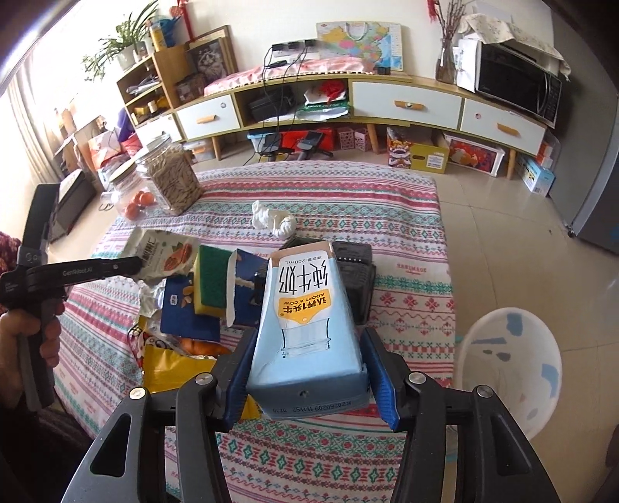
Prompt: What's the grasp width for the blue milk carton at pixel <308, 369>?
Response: 4.3 cm

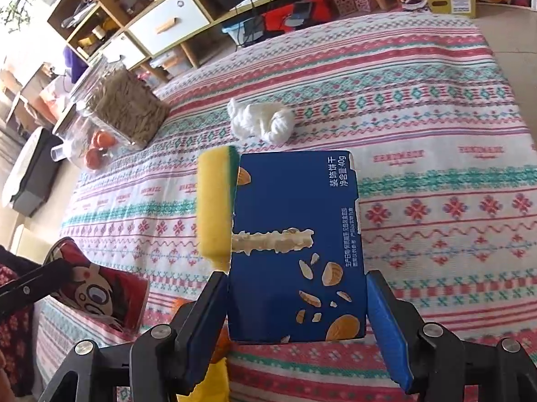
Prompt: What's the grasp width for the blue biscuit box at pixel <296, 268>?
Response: 5.3 cm

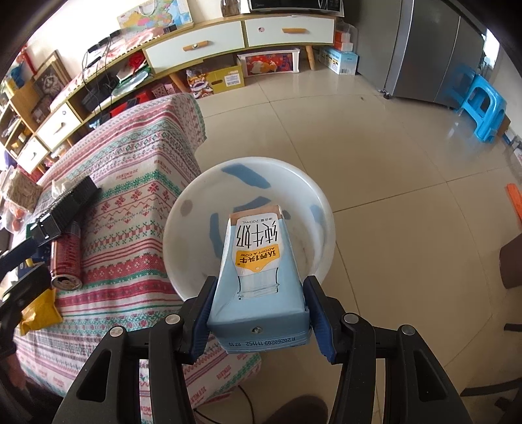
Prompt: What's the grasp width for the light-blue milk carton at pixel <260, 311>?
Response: 4.3 cm

